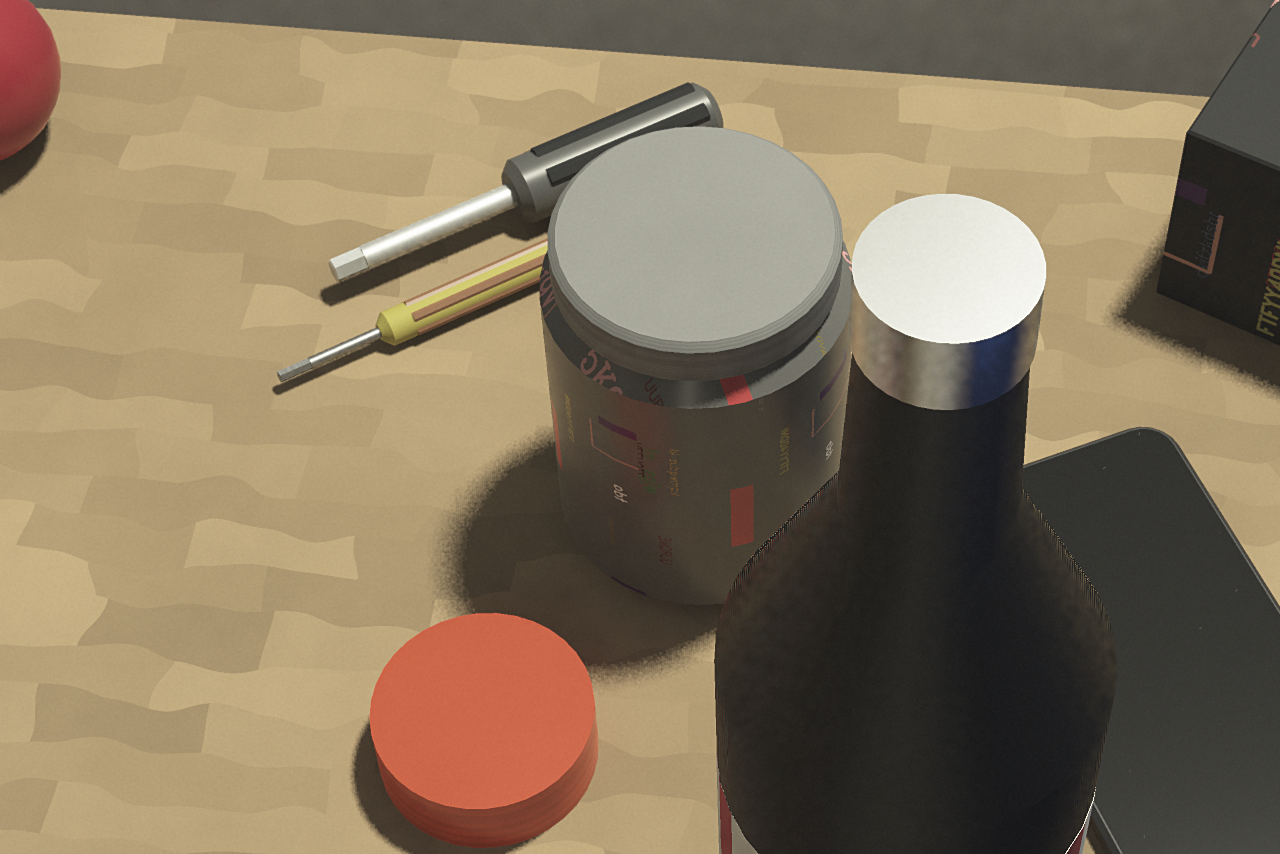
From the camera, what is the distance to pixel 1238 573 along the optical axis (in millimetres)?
729

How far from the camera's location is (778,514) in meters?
0.706

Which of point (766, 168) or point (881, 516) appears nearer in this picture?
point (881, 516)

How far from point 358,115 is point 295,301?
0.249 feet

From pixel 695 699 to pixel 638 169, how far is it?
0.145 metres

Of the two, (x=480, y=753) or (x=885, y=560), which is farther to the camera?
(x=480, y=753)

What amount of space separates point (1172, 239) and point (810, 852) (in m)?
0.322

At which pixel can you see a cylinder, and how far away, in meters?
(485,730), 0.694 meters

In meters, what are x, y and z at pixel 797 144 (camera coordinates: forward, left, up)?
(0.837, -0.049, 0.088)

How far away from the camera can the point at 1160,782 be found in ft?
2.271

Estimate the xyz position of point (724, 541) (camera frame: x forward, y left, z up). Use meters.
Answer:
(0.707, -0.022, -0.030)

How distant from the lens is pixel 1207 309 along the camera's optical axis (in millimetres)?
789

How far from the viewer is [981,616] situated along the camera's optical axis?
0.466m

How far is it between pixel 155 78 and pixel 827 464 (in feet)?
0.929

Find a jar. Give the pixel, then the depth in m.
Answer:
(693, 353), 0.647 m

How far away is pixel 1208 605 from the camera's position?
0.723m

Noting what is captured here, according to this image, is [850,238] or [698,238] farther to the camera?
[850,238]

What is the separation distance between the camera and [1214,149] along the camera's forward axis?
738 millimetres

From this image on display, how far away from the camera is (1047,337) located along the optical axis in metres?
0.789
